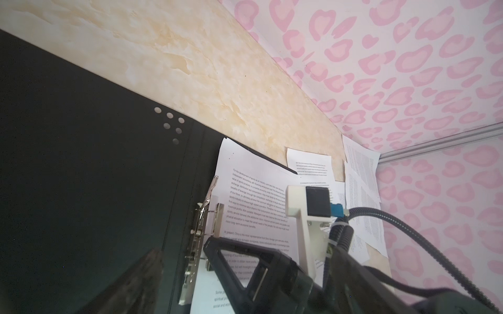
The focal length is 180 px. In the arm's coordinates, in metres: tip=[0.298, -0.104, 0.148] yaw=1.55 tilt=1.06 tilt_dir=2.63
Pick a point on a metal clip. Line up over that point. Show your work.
Metal clip: pixel (201, 218)
Spot straight below the gripper: (161, 249)
Offset right in the image ≈ 0.042 m
Offset up in the image ≈ 0.033 m
Image right, in the arm's axes = (cos(yaw), sin(yaw)) = (cos(1.55), sin(1.55)) = (0.021, 1.000)
Image up, in the arm's axes = (-sin(yaw), cos(yaw)) = (-1.000, 0.021)
Move = offset right · image right + offset up · image up = 0.042 · (0.021, 1.000) + 0.033 · (-1.000, 0.021) = (-0.032, 0.043) m
Goal = tip + move = (0.298, -0.104) + (-0.032, 0.043) = (0.266, -0.061) m
Distance to move = √((-0.032)² + 0.043²) = 0.054 m
Lined up already (within 0.02 m)? 0.054 ≥ 0.02, so no
